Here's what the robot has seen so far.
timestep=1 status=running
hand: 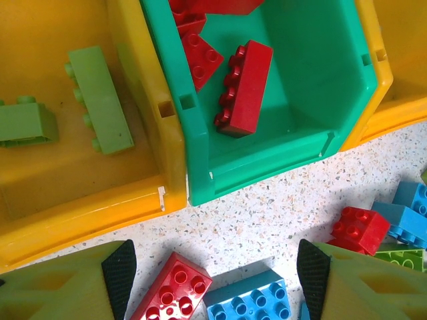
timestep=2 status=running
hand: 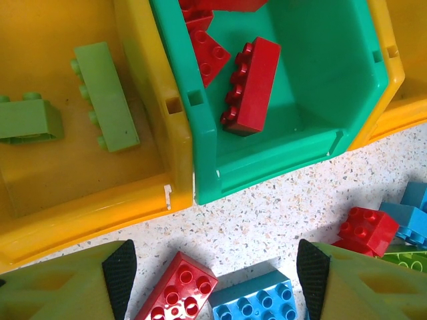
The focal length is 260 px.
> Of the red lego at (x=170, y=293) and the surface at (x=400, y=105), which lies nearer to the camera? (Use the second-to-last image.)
The red lego at (x=170, y=293)
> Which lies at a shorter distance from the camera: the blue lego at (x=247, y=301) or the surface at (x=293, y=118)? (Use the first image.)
The blue lego at (x=247, y=301)
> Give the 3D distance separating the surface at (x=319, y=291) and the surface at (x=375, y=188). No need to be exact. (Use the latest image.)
21 cm
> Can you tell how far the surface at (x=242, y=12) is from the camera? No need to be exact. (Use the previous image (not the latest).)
20 cm
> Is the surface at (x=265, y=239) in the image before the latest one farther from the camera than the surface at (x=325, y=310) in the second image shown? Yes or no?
Yes
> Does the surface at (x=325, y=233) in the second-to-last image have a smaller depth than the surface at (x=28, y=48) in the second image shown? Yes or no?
No
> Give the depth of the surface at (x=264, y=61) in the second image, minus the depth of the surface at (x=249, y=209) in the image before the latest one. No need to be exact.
-4 cm
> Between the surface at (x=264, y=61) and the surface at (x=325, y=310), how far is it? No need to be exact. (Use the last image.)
15 cm
